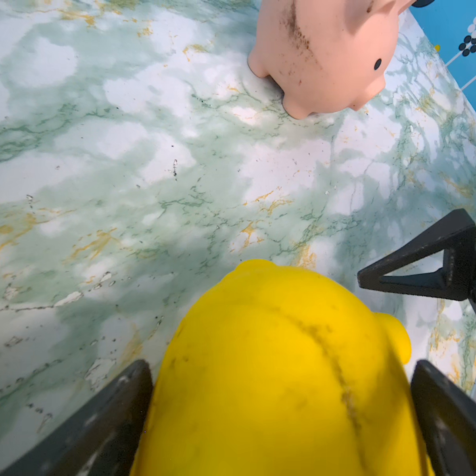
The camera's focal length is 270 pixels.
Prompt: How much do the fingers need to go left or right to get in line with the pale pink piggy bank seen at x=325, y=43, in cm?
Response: Right: 3.5 cm.

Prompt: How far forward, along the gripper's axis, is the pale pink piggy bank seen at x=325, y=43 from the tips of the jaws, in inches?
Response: Around 6.2 in.

